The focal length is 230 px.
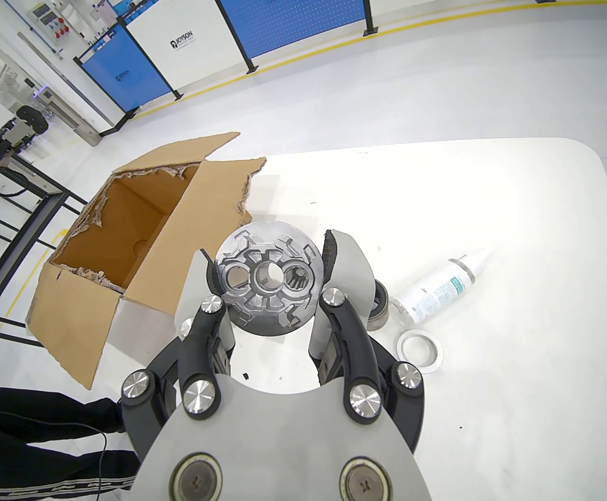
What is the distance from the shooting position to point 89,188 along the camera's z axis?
9.248 ft

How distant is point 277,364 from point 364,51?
8.762 ft

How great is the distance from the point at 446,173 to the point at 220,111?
9.249 ft

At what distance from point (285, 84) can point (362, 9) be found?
0.965 m

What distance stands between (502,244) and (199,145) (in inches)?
20.39

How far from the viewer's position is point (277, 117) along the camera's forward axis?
2.020 metres

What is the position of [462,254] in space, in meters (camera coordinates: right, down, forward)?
(0.238, 0.014, 0.303)

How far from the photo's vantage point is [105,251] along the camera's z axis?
51.0 cm

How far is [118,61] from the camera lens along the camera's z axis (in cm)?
301.2

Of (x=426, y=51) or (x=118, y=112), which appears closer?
(x=426, y=51)

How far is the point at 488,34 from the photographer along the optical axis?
1.463 m

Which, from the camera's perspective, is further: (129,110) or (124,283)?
(129,110)

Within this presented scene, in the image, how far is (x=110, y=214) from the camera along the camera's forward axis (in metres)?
0.512

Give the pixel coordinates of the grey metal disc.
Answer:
(267,289)

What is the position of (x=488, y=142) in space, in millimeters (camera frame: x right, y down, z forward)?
(339, -174, 360)

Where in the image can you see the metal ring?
(419, 351)

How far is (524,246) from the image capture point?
273mm

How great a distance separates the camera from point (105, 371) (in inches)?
17.97

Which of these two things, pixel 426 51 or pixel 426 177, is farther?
pixel 426 51

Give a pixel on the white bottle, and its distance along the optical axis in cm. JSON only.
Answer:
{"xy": [435, 292], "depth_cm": 26.1}
